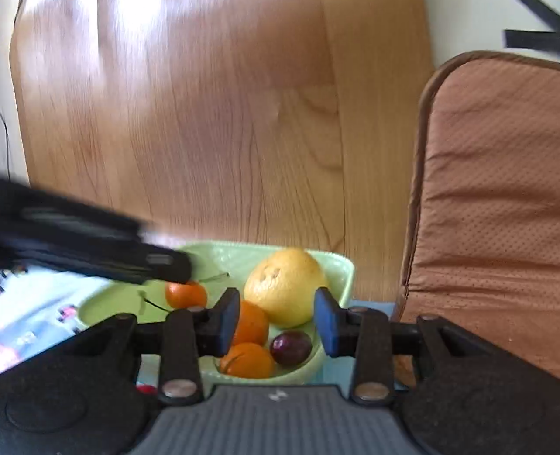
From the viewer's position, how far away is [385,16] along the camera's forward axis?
221 mm

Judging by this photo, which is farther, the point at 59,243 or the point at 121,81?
the point at 121,81

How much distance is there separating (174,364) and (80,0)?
54.8cm

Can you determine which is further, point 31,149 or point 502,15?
point 31,149

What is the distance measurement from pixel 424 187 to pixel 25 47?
0.728 metres

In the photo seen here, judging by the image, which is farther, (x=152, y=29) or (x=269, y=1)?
(x=152, y=29)

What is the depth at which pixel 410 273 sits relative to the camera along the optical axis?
29.4 centimetres

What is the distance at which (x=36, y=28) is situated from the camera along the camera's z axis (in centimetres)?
39.4

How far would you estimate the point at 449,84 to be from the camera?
231 mm

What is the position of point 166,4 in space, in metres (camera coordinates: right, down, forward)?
(-0.130, -0.254, 0.292)

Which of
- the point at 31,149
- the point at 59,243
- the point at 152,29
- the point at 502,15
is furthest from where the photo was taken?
the point at 31,149

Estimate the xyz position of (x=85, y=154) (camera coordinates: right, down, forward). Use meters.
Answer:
(-0.315, -0.116, 0.449)

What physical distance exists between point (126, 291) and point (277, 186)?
186 mm

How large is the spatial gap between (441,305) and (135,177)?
0.400 m

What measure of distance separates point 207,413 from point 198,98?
1.087 ft

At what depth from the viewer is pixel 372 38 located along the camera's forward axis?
0.773ft

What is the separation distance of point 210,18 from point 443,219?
30.0 cm

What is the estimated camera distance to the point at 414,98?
0.828ft

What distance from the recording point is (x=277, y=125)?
1.019ft

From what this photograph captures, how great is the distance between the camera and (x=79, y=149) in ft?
1.480

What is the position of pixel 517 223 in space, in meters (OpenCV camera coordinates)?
(0.215, -0.002, 0.237)

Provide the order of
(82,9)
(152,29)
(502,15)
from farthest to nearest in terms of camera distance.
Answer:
(82,9)
(152,29)
(502,15)

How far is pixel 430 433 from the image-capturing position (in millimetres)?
43
